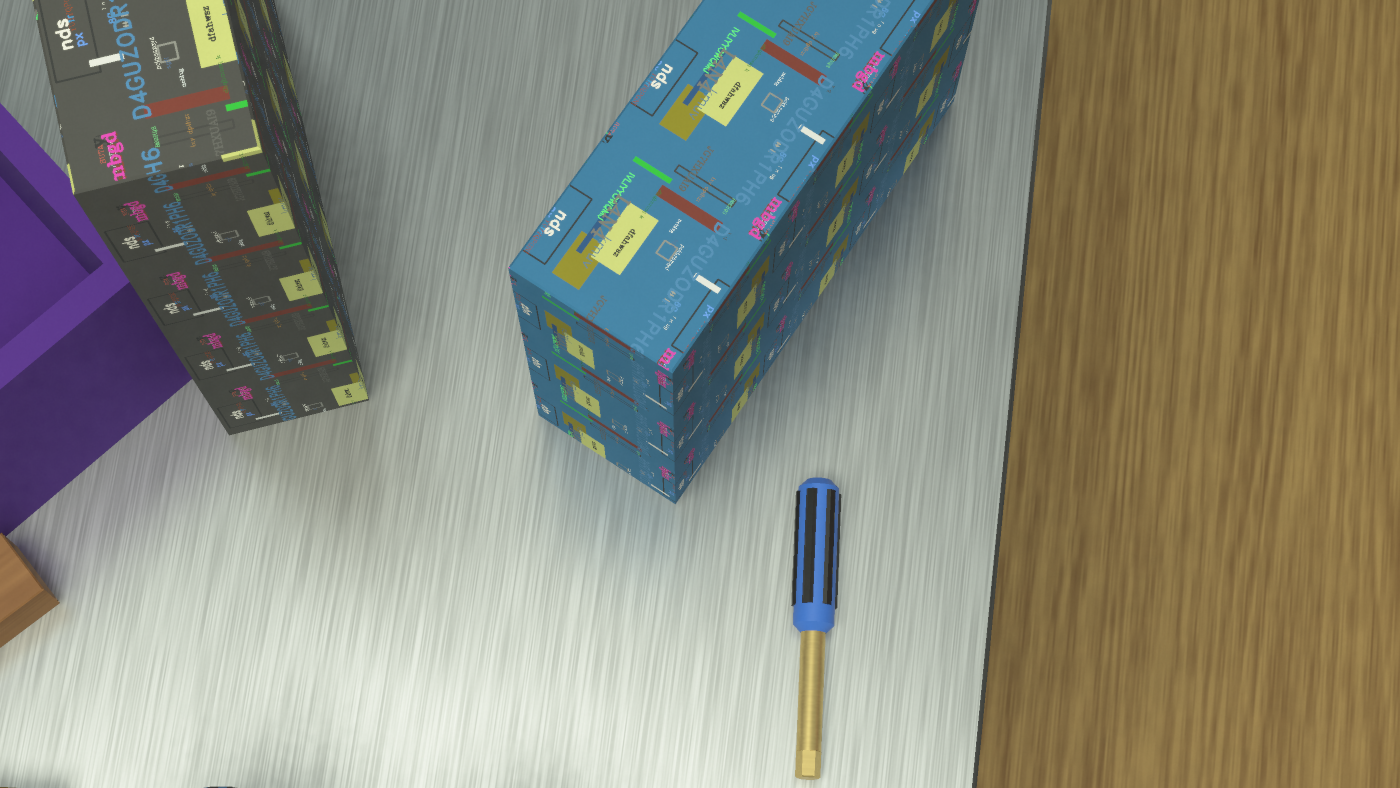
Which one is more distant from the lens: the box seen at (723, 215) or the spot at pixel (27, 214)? The spot at pixel (27, 214).
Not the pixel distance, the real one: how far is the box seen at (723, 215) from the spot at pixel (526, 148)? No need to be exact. 22 cm.
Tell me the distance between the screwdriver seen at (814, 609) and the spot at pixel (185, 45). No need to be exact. 34 cm.
